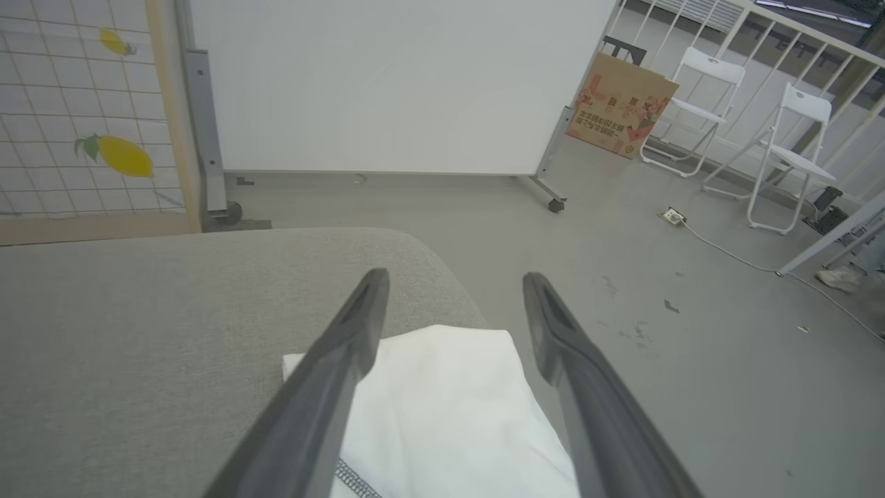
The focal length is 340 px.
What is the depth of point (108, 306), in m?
0.25
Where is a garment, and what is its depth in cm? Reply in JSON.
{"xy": [442, 408], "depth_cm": 24.7}
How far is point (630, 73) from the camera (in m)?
1.95
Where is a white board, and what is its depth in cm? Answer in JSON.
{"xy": [387, 84], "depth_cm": 92.8}
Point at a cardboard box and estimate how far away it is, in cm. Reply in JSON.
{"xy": [621, 104], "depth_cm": 204.5}
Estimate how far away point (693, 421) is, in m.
0.78
